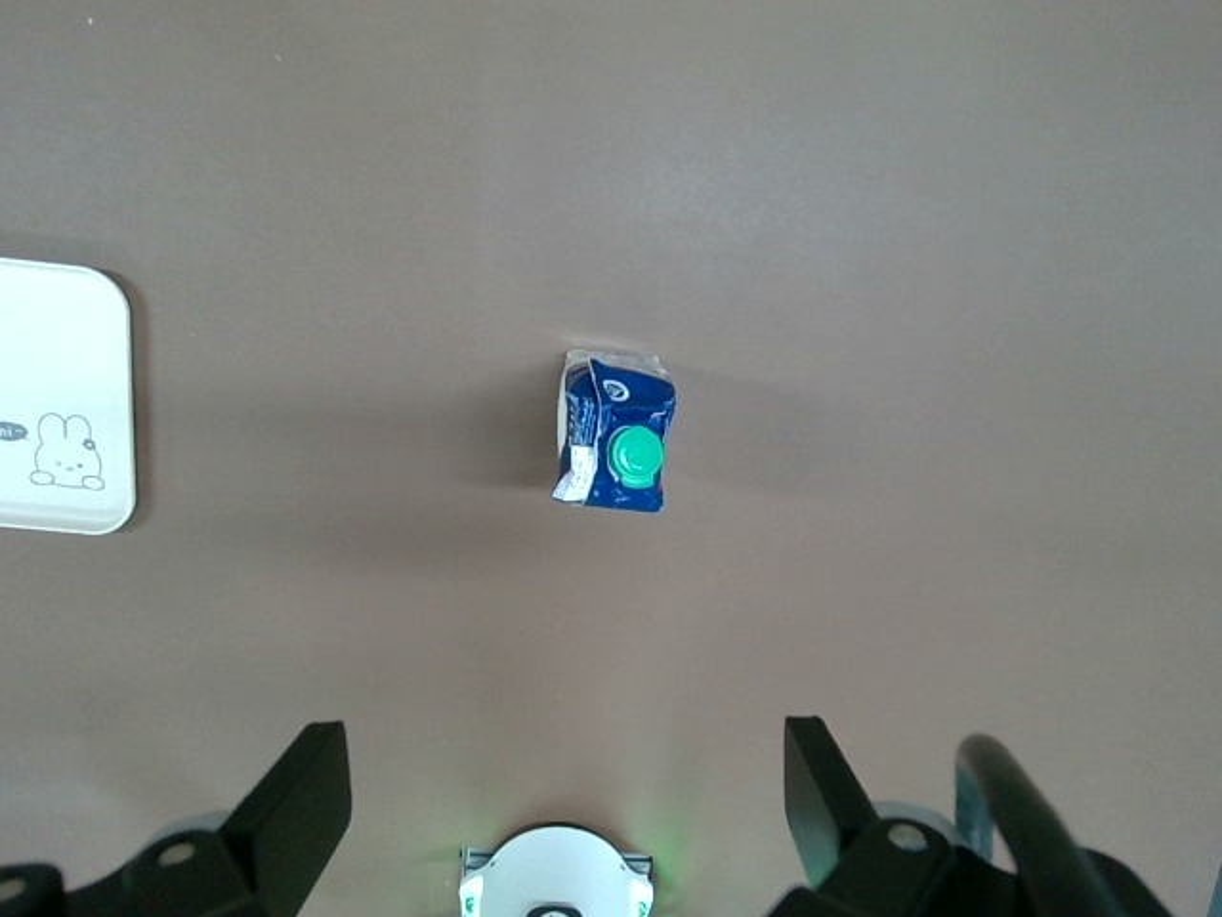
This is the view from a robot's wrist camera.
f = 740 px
From the blue milk carton at 617,396 to the green cap at 634,449 it is 0.035 m.
The real width of the green cap at 634,449 is roughly 0.032 m.
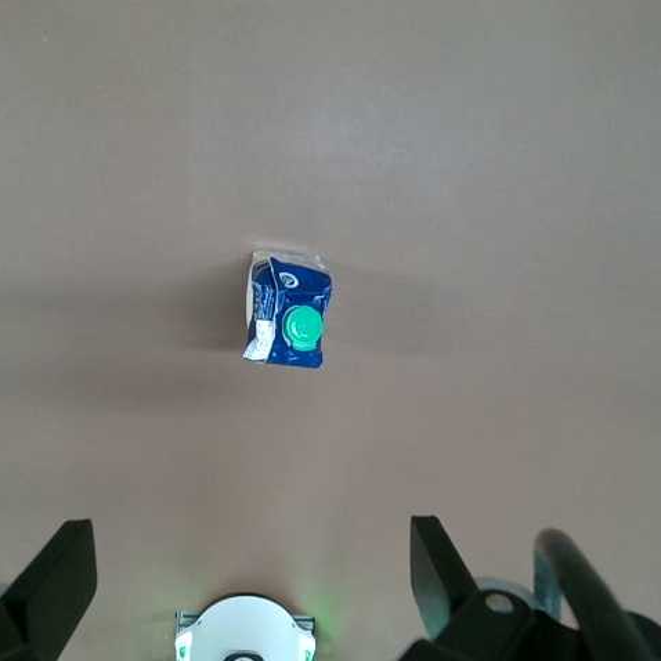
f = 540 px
From the green cap at 302,325 to the blue milk carton at 289,284 it is 0.037 m.
